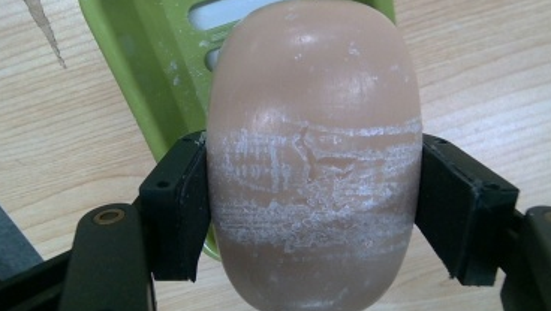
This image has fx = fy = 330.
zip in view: nope
nearest to cam (the spot at pixel (240, 277)|the green soap dish at (139, 53)): the spot at pixel (240, 277)
3D dist the spot at pixel (479, 85) to the spot at pixel (9, 271): 137 centimeters
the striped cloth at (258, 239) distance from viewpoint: not in this picture
